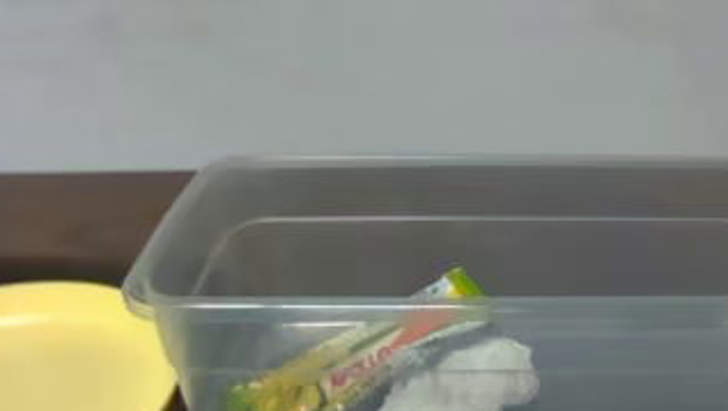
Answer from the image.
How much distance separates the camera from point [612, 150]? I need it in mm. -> 603mm
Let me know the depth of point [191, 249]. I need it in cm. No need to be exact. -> 32cm
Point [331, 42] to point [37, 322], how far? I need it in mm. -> 284mm
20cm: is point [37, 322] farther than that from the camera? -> Yep
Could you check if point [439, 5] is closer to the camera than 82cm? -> Yep
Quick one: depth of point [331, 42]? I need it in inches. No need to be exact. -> 23in
